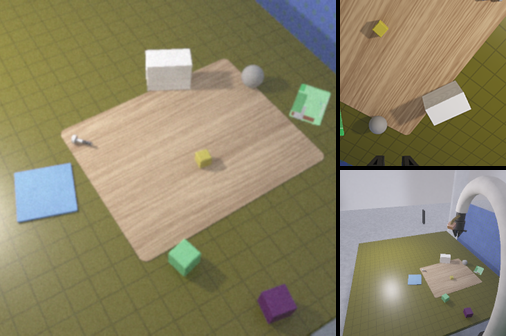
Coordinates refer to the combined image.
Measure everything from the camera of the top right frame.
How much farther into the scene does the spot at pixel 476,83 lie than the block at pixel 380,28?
Along the viewing axis, the spot at pixel 476,83 lies beyond the block at pixel 380,28 by 8.6 cm.
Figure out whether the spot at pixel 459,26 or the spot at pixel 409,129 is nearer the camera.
From the camera's viewpoint, the closer of the spot at pixel 409,129 and the spot at pixel 459,26 is the spot at pixel 459,26.
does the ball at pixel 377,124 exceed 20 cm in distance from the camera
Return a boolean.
True
